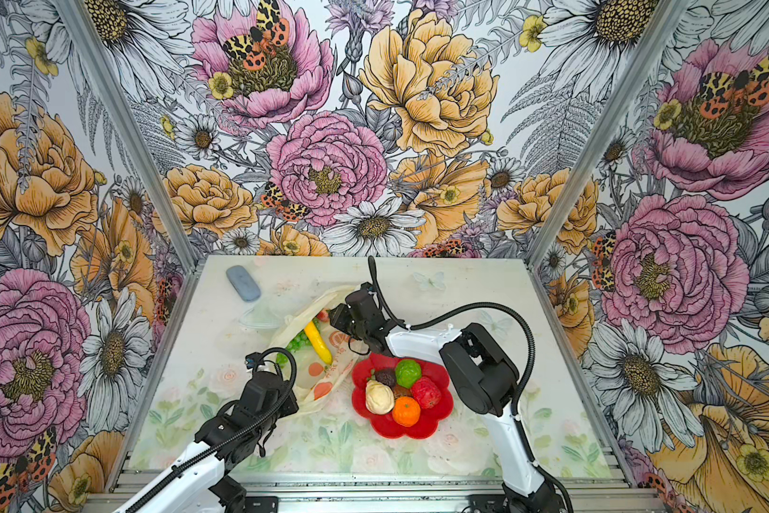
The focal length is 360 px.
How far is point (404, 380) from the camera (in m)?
0.91
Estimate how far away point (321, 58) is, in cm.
81.4
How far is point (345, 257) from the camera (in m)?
1.27
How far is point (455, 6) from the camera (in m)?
0.75
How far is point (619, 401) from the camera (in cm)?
89.7
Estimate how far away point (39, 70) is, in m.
0.66
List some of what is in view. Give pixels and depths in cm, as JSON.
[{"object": "aluminium frame rail", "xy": [384, 504], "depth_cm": 78.8}, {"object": "blue-grey eraser block", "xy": [242, 282], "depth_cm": 113.6}]
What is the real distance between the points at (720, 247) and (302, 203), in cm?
95.2
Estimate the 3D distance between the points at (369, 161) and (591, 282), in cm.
70.0
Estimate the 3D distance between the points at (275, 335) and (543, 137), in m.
0.87
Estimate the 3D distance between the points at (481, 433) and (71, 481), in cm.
89.9
